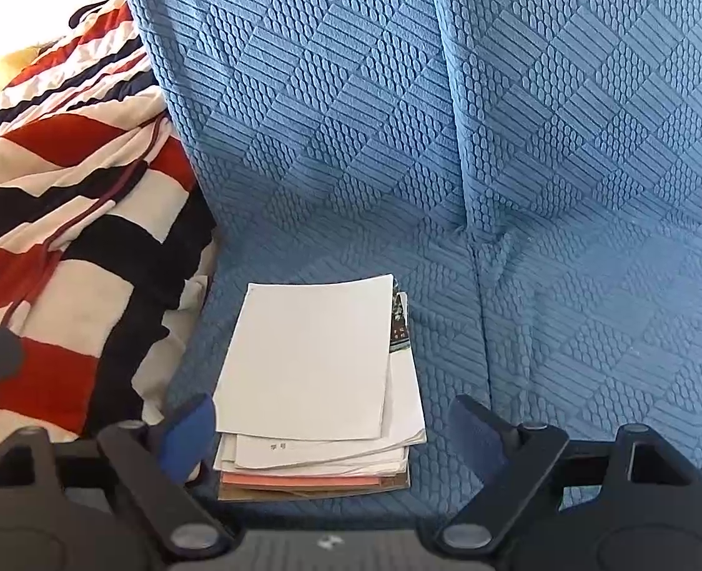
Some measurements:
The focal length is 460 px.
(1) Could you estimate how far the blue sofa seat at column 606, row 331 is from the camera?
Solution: Around 446 millimeters
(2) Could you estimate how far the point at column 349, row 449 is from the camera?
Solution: Around 423 millimeters
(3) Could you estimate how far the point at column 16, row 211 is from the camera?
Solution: Around 479 millimeters
